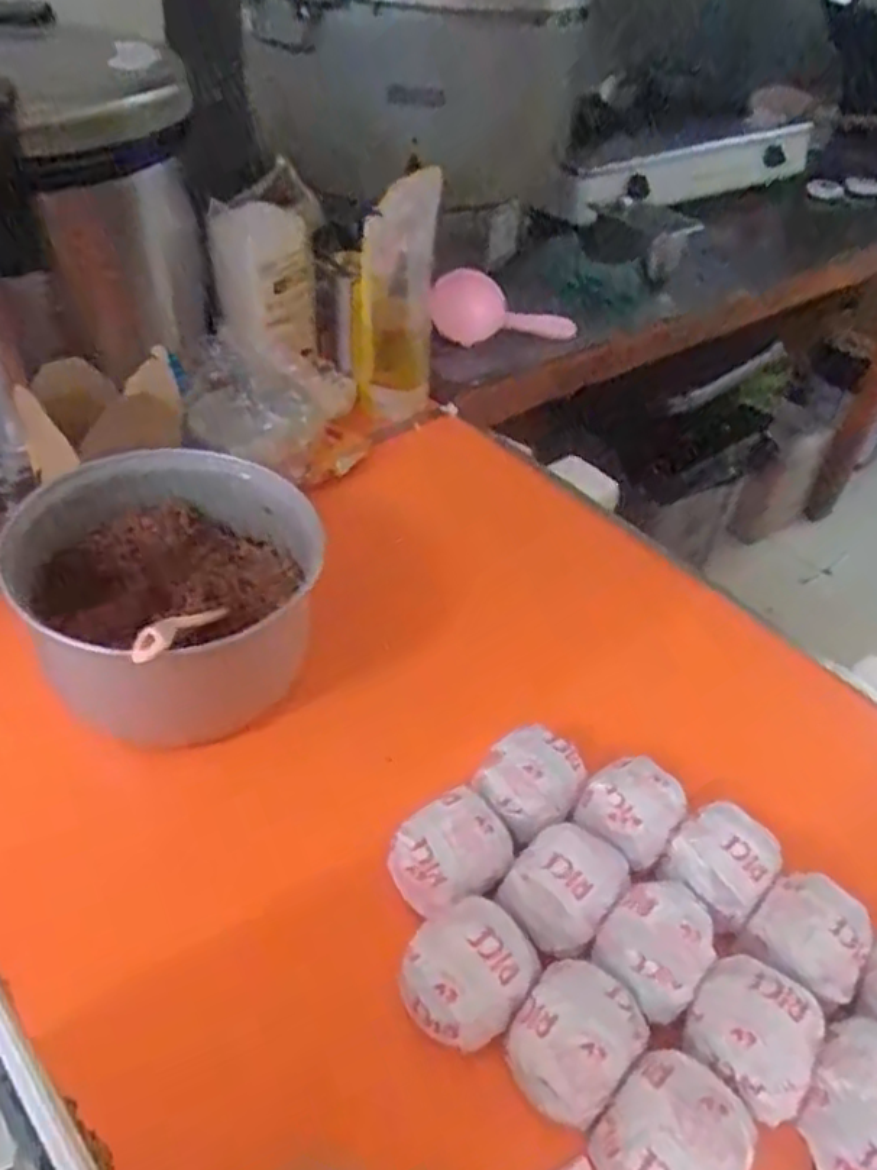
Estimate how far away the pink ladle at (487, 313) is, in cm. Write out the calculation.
Opposite edges: (444, 273), (568, 340)
True span ≈ 19.1 cm
Span in pixels = √((568 − 444)² + (340 − 273)²) = 141 px
Focal length ≈ 890 px
Depth = focal length × true span ÷ span in pixels = 890 × 19.1 ÷ 141 = 120.6 cm
